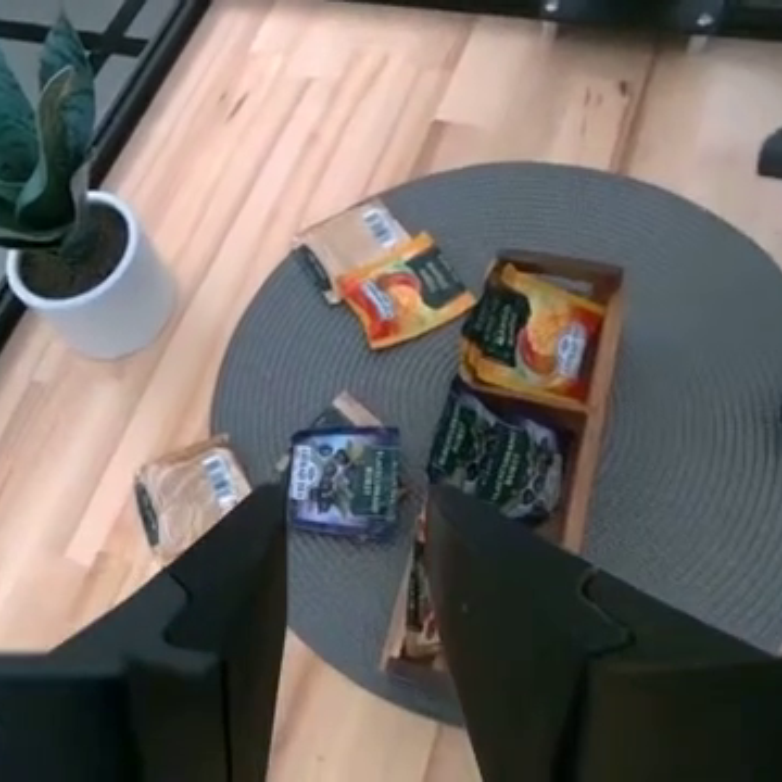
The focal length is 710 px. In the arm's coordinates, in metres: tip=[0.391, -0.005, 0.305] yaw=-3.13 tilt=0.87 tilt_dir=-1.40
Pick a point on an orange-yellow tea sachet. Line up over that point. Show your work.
Orange-yellow tea sachet: pixel (407, 294)
Where the gripper would land: (421, 709)
Error right in the image ≈ 0.013 m
Error up in the image ≈ 0.254 m
Image right, in the arm's axes = (cos(yaw), sin(yaw)) = (cos(-3.13), sin(-3.13)) = (-1.000, -0.012)
Image up, in the arm's axes = (-sin(yaw), cos(yaw)) = (0.012, -1.000)
Move = error right × image right + error up × image up = 0.013 × (-1.000, -0.012) + 0.254 × (0.012, -1.000) = (-0.010, -0.254) m
Target = tip + move = (0.391, -0.005) + (-0.010, -0.254) = (0.381, -0.259) m
Length of the move = √((-0.010)² + (-0.254)²) = 0.254 m
Lined up already (within 0.02 m)? 0.254 ≥ 0.02, so no
